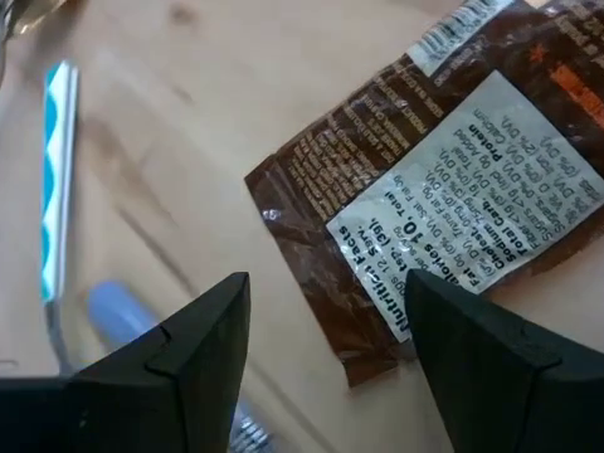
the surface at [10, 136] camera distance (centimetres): 22.5
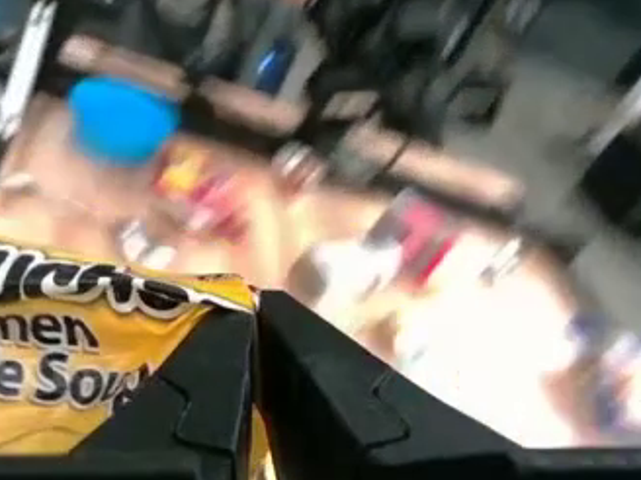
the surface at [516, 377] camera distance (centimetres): 70.9
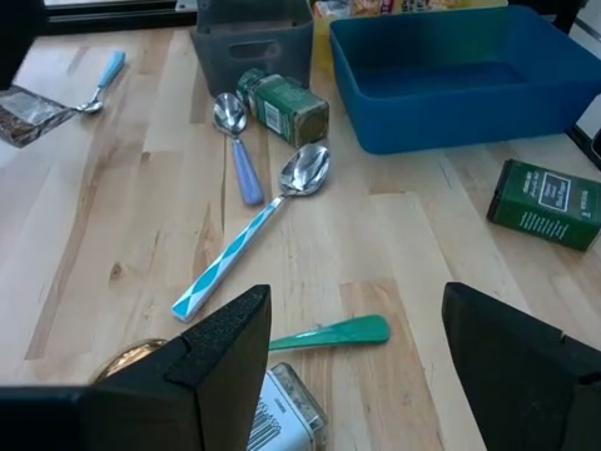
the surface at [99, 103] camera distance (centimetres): 49.1
